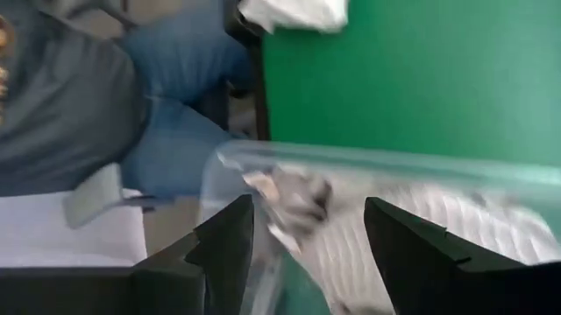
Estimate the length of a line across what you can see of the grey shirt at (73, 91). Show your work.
True size ≈ 37.9 cm
Opposite edges: (73, 30), (73, 187)
Size in pixels = 187 - 30 = 157 px
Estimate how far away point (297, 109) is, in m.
0.357
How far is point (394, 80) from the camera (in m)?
0.301
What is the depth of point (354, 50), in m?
0.326
